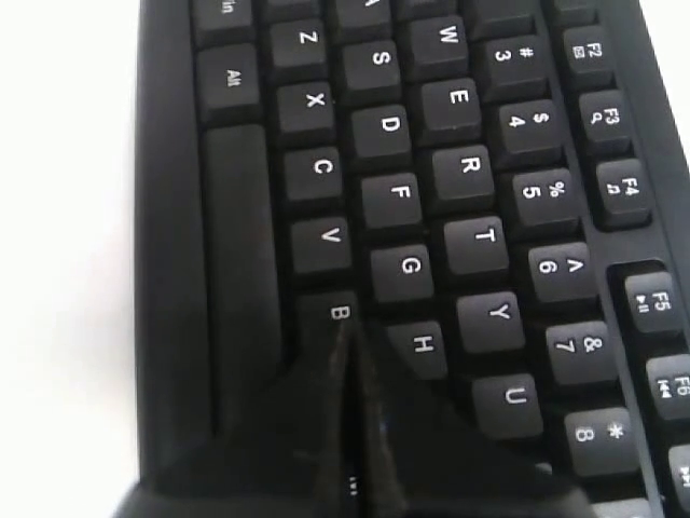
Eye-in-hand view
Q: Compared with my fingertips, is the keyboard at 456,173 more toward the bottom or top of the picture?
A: Top.
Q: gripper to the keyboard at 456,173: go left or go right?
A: right
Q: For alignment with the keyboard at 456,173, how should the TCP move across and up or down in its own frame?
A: 0.027 metres right, 0.041 metres up.
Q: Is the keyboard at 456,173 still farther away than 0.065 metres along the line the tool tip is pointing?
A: No.
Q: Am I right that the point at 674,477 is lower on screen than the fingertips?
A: Yes.
